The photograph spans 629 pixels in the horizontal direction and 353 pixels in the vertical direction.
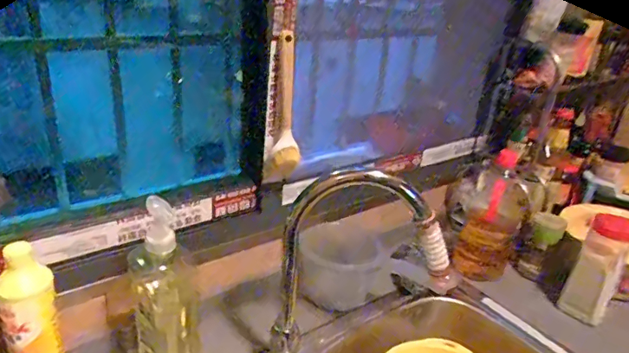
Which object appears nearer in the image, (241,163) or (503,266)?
(241,163)

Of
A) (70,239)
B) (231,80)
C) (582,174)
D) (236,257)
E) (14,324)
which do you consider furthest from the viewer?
(582,174)

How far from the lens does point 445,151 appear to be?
967 mm

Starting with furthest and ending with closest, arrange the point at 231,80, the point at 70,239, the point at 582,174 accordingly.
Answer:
the point at 582,174 > the point at 231,80 > the point at 70,239

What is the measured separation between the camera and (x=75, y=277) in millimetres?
698

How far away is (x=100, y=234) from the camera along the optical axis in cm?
66.3

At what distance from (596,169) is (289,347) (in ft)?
2.287

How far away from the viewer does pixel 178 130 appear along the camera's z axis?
0.750 meters

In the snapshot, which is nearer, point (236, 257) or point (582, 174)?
point (236, 257)

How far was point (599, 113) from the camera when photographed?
28.38 inches

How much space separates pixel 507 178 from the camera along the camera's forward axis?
2.731ft

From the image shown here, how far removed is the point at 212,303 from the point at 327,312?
0.685ft

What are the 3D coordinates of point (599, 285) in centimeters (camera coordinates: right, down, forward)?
(47.8, 18.2, 80.6)

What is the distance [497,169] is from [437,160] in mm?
116

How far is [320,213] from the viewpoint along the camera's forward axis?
2.726 feet

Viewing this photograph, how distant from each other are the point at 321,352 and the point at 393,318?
0.476ft

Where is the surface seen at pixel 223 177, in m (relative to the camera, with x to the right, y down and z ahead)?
(-0.142, 0.002, 0.754)

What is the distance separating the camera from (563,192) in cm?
100.2

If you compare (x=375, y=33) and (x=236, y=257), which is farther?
(x=236, y=257)

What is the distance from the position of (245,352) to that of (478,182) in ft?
1.829

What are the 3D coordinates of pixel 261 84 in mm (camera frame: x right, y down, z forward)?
(-78, -135, 702)

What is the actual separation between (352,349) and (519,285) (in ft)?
1.076

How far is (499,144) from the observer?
36.76 inches
